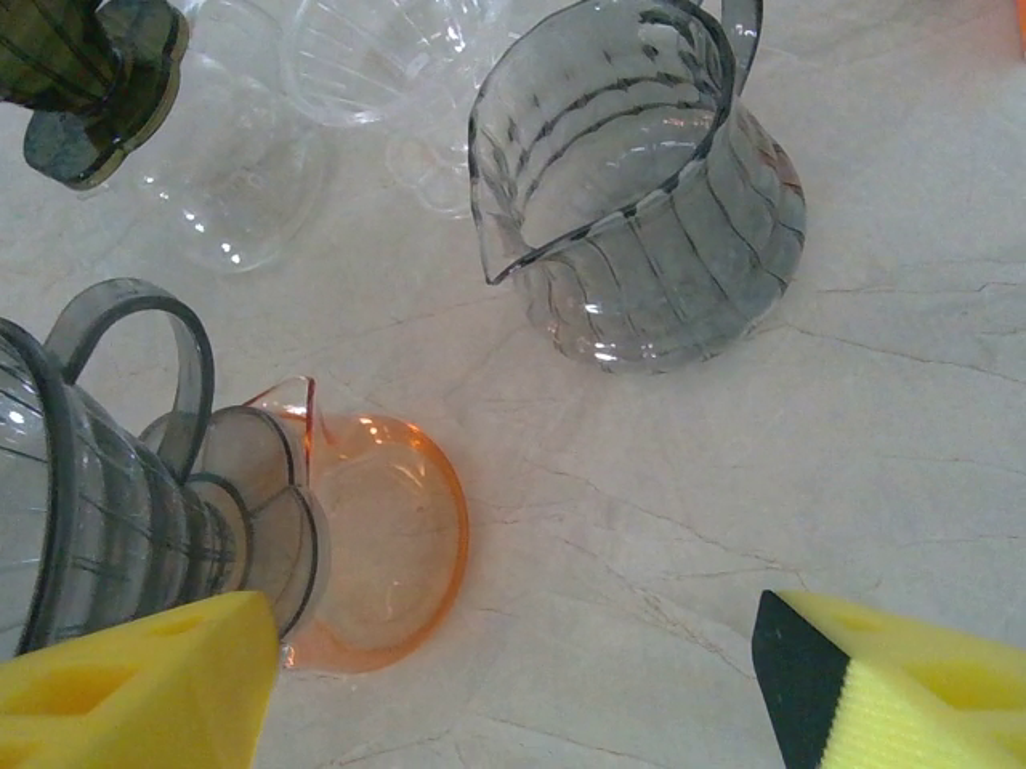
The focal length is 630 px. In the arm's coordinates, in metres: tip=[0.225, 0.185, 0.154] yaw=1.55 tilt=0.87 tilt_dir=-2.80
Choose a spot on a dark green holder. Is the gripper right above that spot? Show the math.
Dark green holder: at (88, 72)
Going straight down, the gripper lands at: (676, 613)
Error right in the picture ~ -0.194 m
Error up in the picture ~ 0.207 m
Picture right, in the arm's axes = (cos(yaw), sin(yaw)) = (cos(1.55), sin(1.55)) = (0.021, 1.000)
Picture up, in the arm's axes = (-sin(yaw), cos(yaw)) = (-1.000, 0.021)
Move = error right * picture right + error up * picture up = -0.194 * (0.021, 1.000) + 0.207 * (-1.000, 0.021) = (-0.211, -0.190) m
Target = tip + move = (0.225, 0.185) + (-0.211, -0.190) = (0.014, -0.005) m
Distance to move = sqrt((-0.211)**2 + (-0.190)**2) = 0.284 m
Lined up (within 0.02 m)? 0.284 >= 0.02, so no
